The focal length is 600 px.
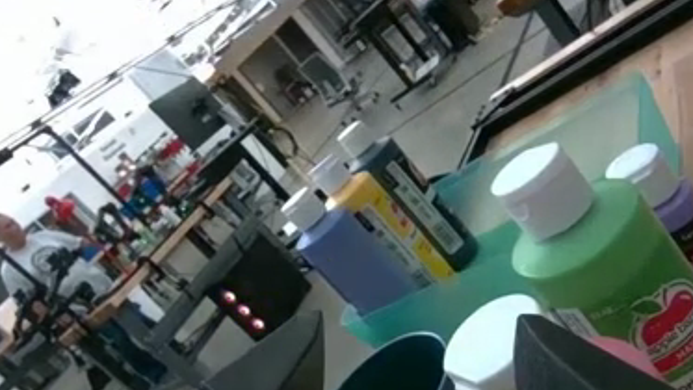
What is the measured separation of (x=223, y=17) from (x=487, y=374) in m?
5.010

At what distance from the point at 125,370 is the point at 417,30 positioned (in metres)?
3.289

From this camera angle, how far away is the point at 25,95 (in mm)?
4134

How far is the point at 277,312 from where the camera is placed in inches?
134.81

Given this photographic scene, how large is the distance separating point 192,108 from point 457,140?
154.1cm

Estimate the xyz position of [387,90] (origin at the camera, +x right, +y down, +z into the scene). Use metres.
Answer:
(0.356, -0.887, 5.223)

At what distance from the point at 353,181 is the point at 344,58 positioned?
15.566 ft

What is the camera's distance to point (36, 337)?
3351 millimetres

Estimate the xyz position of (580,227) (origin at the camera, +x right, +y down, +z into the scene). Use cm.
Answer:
(7.5, 1.0, 18.9)

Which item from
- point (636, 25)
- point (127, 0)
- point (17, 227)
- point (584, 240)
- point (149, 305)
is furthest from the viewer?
point (127, 0)

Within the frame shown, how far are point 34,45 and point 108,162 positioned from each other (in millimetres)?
1011

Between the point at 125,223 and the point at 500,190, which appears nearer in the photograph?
the point at 500,190

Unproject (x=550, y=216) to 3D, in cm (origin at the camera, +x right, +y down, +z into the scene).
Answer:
(6.5, 0.7, 18.9)

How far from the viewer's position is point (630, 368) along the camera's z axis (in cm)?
7.9

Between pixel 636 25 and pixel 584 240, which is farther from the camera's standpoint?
pixel 636 25

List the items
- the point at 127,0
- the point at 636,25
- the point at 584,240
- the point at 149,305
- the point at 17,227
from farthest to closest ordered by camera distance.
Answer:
the point at 127,0 → the point at 17,227 → the point at 149,305 → the point at 636,25 → the point at 584,240

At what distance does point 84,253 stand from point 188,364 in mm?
775

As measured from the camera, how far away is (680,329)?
0.617 feet

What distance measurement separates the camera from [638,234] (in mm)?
183

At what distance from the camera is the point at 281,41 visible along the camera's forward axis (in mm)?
5111

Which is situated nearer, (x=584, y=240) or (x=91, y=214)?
(x=584, y=240)

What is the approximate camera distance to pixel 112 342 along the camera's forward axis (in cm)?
312.5

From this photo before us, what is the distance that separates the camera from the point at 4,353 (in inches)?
130.69
